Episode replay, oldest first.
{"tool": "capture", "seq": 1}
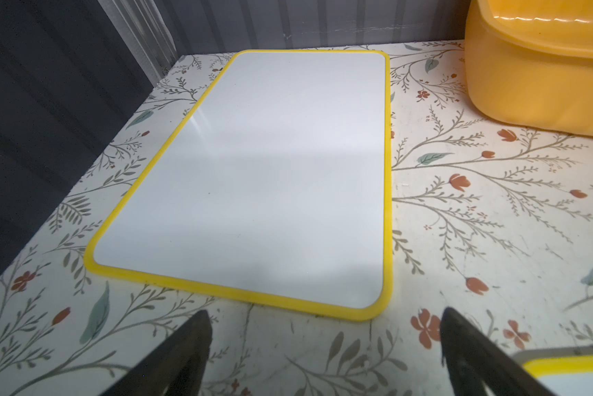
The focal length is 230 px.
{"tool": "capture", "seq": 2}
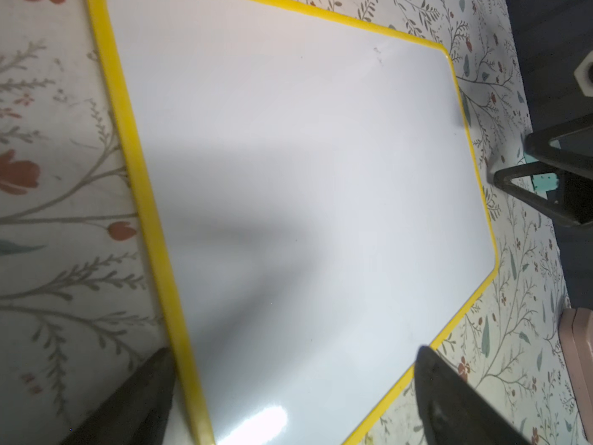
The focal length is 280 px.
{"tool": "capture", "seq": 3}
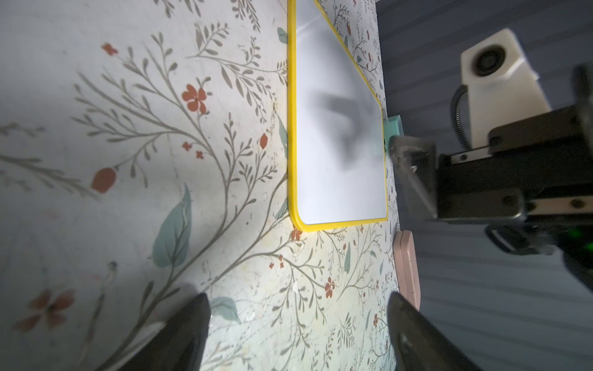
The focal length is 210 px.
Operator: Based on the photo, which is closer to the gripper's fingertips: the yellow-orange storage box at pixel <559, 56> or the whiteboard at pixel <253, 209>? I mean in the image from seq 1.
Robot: whiteboard
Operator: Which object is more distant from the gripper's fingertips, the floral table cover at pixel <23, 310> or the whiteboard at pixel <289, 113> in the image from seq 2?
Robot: whiteboard
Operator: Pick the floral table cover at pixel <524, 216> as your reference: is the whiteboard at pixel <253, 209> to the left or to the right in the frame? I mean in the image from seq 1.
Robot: left
